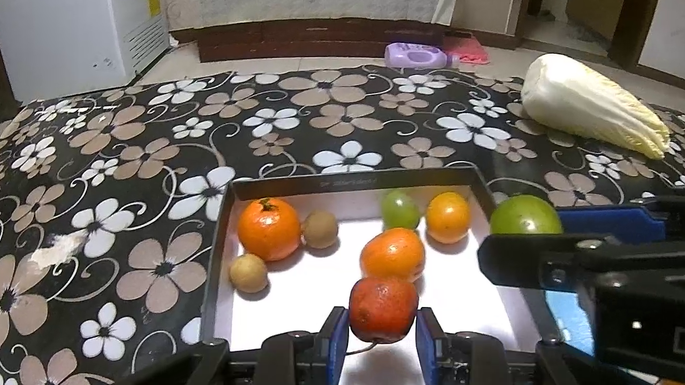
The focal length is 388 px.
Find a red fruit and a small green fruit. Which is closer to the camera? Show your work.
Red fruit: pixel (382, 309), depth ≈ 14.8 cm
Small green fruit: pixel (399, 208), depth ≈ 25.9 cm
Depths: 14.8 < 25.9
Answer: red fruit
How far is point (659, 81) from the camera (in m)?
2.208
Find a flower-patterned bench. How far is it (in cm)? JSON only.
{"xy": [126, 192], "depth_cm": 29.2}
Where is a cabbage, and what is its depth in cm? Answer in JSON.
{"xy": [591, 112], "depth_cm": 37.1}
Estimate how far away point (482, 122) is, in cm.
41.1
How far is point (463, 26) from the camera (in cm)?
195.0
